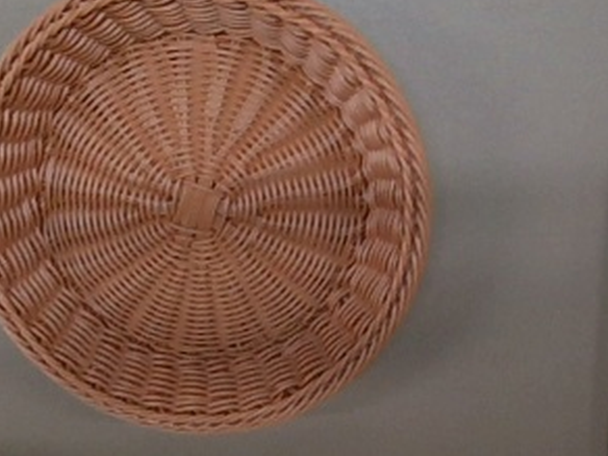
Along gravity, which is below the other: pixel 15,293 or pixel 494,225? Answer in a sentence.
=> The one that's lower is pixel 494,225.
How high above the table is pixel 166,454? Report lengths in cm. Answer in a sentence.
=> Measured up from the table, pixel 166,454 is at 0.0 cm.
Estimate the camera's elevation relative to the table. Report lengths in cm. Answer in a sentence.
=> The lens's height over the table is 54.7 cm.
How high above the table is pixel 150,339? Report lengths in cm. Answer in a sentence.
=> Measured up from the table, pixel 150,339 is at 1.6 cm.
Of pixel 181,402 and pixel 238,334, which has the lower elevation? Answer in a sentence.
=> The one that's lower is pixel 238,334.
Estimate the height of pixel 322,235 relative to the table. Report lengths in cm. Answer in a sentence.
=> Measured up from the table, pixel 322,235 is at 1.6 cm.
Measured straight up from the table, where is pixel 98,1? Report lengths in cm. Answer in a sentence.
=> Measured up from the table, pixel 98,1 is at 5.9 cm.
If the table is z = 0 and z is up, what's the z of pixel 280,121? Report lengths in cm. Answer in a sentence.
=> Relative to the table, the height of pixel 280,121 is 1.5 cm.
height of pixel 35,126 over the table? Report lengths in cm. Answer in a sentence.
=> Measured up from the table, pixel 35,126 is at 2.6 cm.
